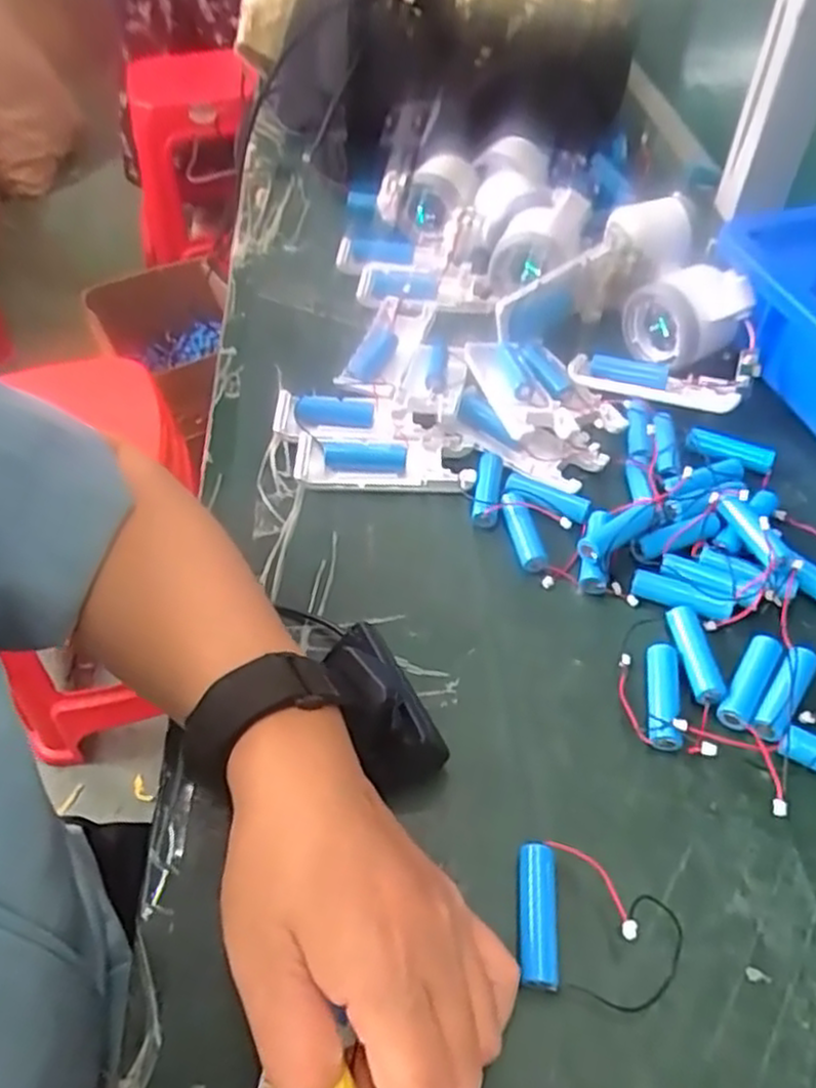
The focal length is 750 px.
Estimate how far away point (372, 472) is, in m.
0.441
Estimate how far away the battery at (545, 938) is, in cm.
28.6
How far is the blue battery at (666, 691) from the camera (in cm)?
34.9
